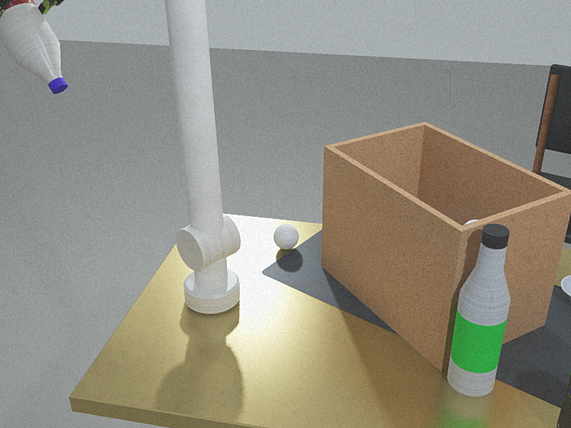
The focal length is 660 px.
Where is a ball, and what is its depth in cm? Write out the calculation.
Location: (285, 236)
Edges: (273, 236), (298, 236)
Span in pixels = 298 − 273 = 25 px
Actual span ≈ 4.3 cm
Depth = focal length × actual span ÷ span in pixels = 660 × 4.3 ÷ 25 = 113.5 cm
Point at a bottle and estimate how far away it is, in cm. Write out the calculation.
Location: (481, 317)
Edges: (457, 306), (507, 313)
Span in pixels = √((507 − 457)² + (313 − 306)²) = 50 px
Actual span ≈ 5.9 cm
Depth = focal length × actual span ÷ span in pixels = 660 × 5.9 ÷ 50 = 77.9 cm
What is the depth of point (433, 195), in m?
1.107
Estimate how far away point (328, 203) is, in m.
1.040
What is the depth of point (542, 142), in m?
2.300
